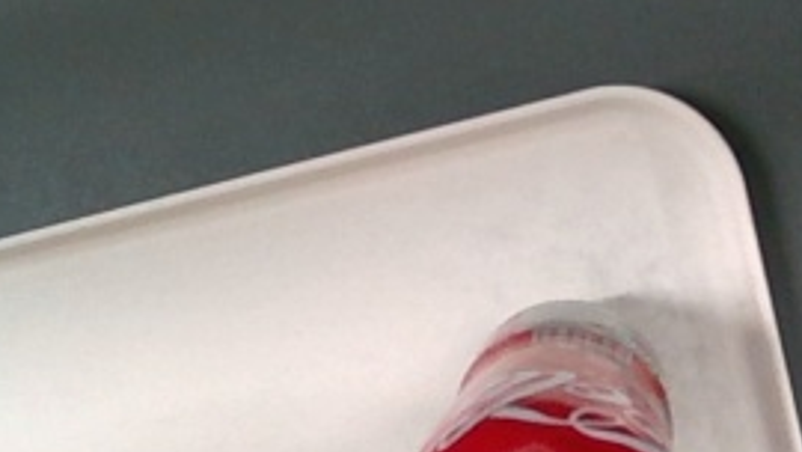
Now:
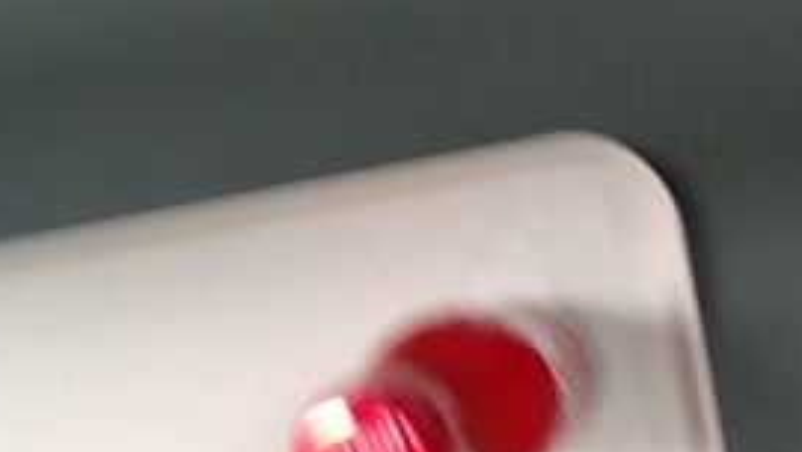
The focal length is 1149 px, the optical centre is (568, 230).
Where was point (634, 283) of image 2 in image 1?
[689, 258]
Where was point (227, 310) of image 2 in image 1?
[211, 313]
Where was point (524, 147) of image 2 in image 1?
[548, 100]
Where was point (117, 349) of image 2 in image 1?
[90, 362]
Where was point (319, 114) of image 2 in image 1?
[301, 73]
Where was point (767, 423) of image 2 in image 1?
out of view
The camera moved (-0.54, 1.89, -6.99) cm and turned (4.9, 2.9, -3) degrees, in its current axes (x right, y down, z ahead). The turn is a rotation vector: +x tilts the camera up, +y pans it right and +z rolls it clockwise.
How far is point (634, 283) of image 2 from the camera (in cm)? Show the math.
In image 1: (689, 258)
Lens distortion: small
With the camera's turn undone = (689, 258) rotated by (-4.9, -2.9, 3) degrees = (627, 361)
Disparity in y = 361 − 283 = 78 px
Pixels from centre = 361 − 230 = 131 px
Depth = (focal length × move down − pixels from centre × move ahead) / disparity = (1149 × 1.89 − 131 × (-6.99)) / 78 = (2171.61 − (-915.69)) / 78 = 3087.3 / 78 = 39.6 cm
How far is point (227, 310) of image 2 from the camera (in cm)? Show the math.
In image 1: (211, 313)
Lens distortion: small
With the camera's turn undone = (211, 313) rotated by (-4.9, -2.9, 3) degrees = (136, 394)
Disparity in x = 136 − 227 = -91 px
Pixels from centre = 136 − 568 = -432 px
Depth = (focal length × move right − pixels from centre × move ahead) / disparity = (1149 × (-0.54) − (-432) × (-6.99)) / (-91) = (-620.46 − 3019.68) / (-91) = -3640.14 / (-91) = 40.0 cm
